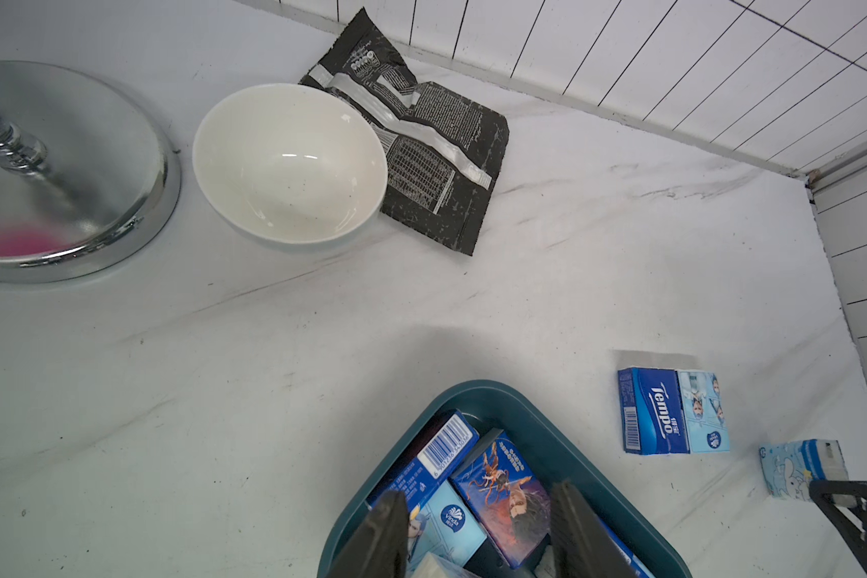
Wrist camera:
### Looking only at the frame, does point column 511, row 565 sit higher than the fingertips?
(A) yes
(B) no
(B) no

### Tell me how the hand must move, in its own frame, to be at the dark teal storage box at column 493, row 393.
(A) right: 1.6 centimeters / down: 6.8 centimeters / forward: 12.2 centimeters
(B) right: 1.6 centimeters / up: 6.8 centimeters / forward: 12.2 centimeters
(A) right: 1.6 centimeters / down: 6.8 centimeters / forward: 12.2 centimeters

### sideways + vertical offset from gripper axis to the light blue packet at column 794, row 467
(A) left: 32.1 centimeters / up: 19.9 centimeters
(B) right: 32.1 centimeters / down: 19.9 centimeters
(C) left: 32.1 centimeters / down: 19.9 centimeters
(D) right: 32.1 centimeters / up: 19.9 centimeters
(B) right: 32.1 centimeters / down: 19.9 centimeters

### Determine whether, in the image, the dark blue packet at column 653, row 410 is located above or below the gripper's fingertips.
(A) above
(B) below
(A) above

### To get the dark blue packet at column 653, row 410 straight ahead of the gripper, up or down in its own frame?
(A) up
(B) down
(B) down

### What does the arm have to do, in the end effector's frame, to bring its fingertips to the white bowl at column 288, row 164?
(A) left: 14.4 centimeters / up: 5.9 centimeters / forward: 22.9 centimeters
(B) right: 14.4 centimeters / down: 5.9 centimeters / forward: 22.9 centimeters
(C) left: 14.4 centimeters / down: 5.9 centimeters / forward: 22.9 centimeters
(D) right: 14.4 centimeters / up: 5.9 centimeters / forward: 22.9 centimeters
(A) left: 14.4 centimeters / up: 5.9 centimeters / forward: 22.9 centimeters

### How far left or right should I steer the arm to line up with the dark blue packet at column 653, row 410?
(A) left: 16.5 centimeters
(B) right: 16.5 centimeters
(B) right: 16.5 centimeters

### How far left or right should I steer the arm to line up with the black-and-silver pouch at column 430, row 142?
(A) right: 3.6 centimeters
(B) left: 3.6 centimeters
(B) left: 3.6 centimeters

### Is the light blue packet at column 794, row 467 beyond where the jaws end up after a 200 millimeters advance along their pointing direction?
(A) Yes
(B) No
(B) No

